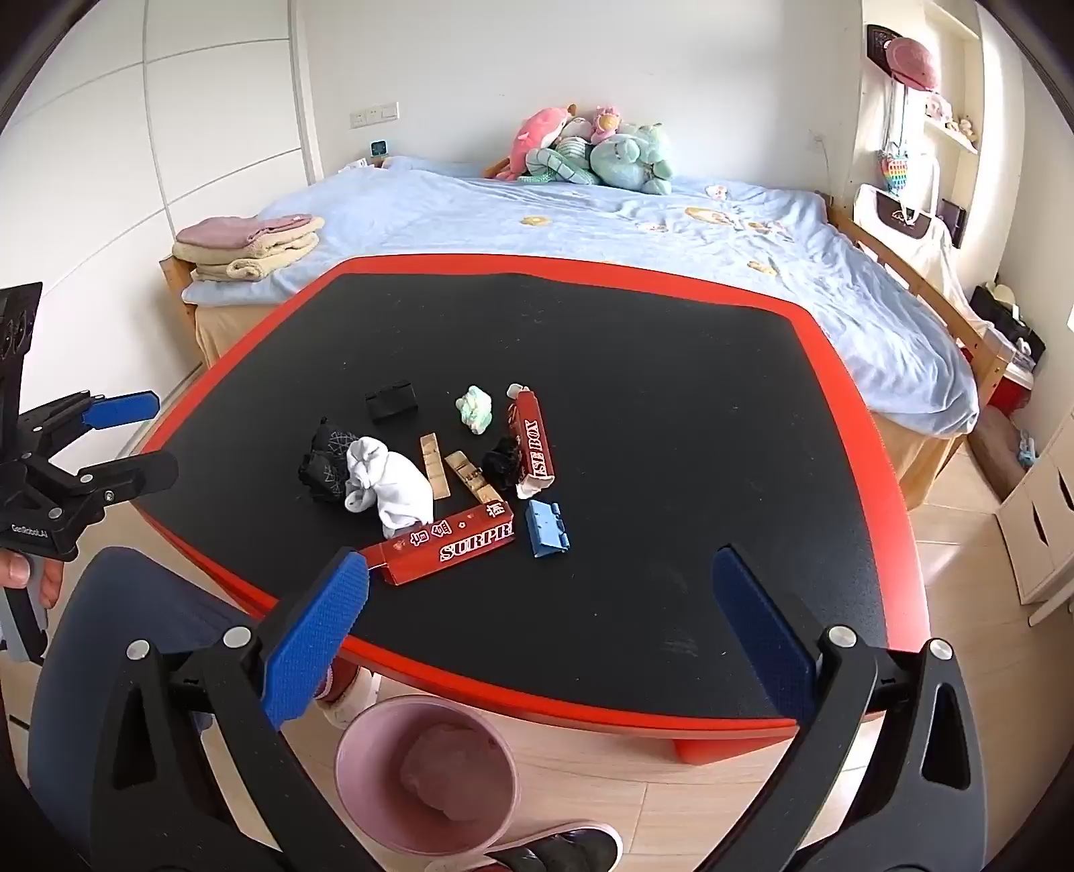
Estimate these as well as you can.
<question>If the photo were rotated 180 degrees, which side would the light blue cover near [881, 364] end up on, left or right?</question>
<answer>Left.</answer>
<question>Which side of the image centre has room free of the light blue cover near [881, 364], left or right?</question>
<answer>Left.</answer>
